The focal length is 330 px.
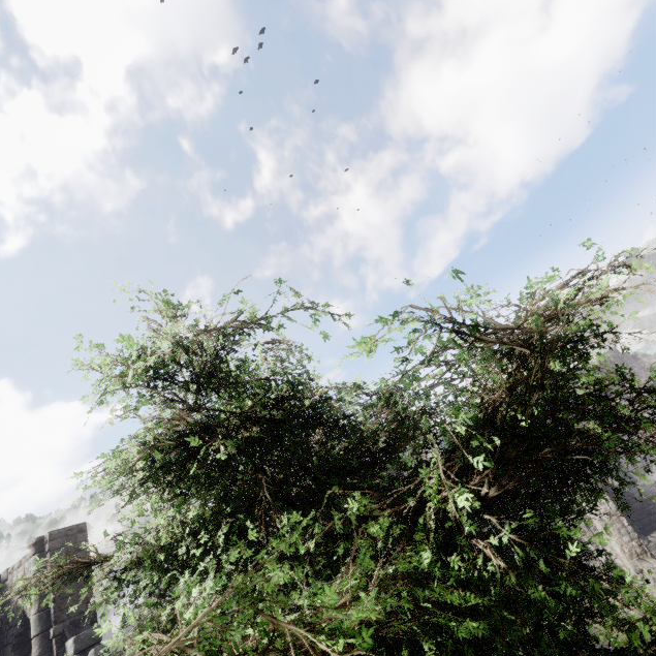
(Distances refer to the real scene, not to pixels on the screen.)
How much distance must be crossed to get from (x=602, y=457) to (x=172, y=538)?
18.6 feet

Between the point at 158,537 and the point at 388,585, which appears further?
the point at 158,537

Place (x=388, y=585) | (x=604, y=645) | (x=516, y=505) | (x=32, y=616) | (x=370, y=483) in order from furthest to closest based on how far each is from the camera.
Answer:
(x=604, y=645)
(x=32, y=616)
(x=516, y=505)
(x=370, y=483)
(x=388, y=585)

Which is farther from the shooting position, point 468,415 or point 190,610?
point 468,415

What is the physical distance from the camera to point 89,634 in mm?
11165

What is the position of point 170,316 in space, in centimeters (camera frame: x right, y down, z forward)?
(-149, -10, 313)

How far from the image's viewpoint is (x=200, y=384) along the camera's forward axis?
3584 mm

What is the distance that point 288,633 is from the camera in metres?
1.22

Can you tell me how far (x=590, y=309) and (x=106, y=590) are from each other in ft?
21.5

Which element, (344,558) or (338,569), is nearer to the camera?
(338,569)

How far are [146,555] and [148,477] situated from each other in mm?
1916

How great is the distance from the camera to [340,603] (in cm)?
219

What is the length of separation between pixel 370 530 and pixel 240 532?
3.85 meters

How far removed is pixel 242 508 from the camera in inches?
183

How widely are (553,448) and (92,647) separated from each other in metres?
16.1

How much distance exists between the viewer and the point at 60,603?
11612 millimetres

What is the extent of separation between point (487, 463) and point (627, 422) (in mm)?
3686

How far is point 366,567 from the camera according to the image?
2.43 m

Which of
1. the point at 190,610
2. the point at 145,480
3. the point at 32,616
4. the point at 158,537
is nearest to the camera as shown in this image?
the point at 190,610

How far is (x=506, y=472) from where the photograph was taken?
304cm

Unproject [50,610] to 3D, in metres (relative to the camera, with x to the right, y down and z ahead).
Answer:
(-9.66, 9.82, 11.47)

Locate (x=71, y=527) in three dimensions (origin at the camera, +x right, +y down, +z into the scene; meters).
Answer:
(-10.17, 7.94, 13.11)

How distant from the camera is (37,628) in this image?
11.2 meters
